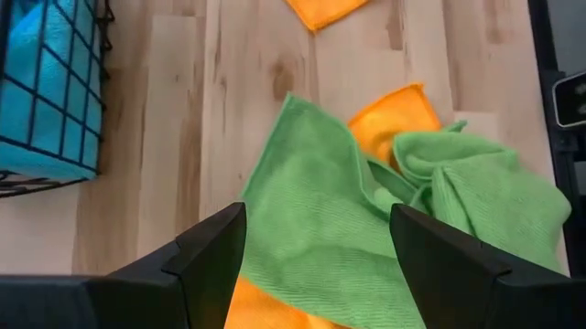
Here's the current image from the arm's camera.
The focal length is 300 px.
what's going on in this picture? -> a gripper is over a wooden surface with a crumpled green cloth, some orange cloths around it, and a black wire basket holding blue fabric off to the side.
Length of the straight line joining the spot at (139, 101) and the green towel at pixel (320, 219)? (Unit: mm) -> 171mm
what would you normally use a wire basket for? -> it's normally used for holding or storing things.
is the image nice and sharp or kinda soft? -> it's a bit soft and low-res, but the main things are still easy to make out.
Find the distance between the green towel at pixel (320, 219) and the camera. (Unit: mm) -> 216mm
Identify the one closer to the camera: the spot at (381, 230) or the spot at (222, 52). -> the spot at (381, 230)
